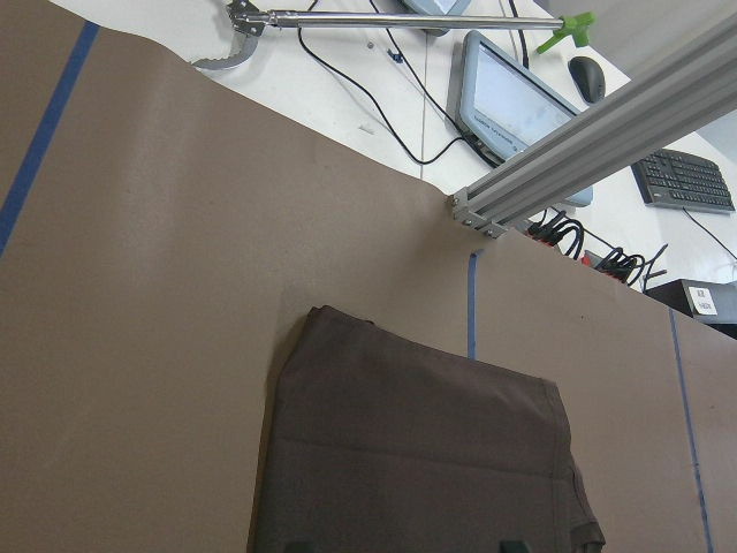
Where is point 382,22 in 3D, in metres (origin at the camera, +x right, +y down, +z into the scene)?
(0.019, -0.351, 0.732)

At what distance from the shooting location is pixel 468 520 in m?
0.46

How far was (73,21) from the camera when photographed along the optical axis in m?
0.41

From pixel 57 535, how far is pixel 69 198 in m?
0.21

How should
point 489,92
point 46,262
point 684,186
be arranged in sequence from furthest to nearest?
point 684,186 → point 489,92 → point 46,262

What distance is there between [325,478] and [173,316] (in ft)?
0.54

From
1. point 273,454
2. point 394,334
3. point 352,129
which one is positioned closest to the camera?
point 273,454

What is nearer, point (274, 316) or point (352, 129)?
point (274, 316)

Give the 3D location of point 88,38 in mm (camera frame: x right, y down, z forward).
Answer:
(-216, -186, 411)

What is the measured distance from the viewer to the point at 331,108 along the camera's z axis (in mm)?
684

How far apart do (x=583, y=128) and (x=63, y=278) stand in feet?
1.36

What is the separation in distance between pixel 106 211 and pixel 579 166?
39.1 centimetres

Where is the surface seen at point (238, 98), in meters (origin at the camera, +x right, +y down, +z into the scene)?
(-0.115, -0.160, 0.474)

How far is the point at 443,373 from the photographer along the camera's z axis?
501mm

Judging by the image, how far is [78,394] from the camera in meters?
0.33

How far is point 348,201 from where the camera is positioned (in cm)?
50.7

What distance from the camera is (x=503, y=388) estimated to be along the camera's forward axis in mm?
540

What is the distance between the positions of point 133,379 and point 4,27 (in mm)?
268

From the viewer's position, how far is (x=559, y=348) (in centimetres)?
61.3

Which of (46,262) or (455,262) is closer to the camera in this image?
(46,262)

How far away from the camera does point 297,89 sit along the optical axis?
662mm

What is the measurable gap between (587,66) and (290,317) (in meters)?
0.96

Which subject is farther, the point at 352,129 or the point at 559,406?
the point at 352,129
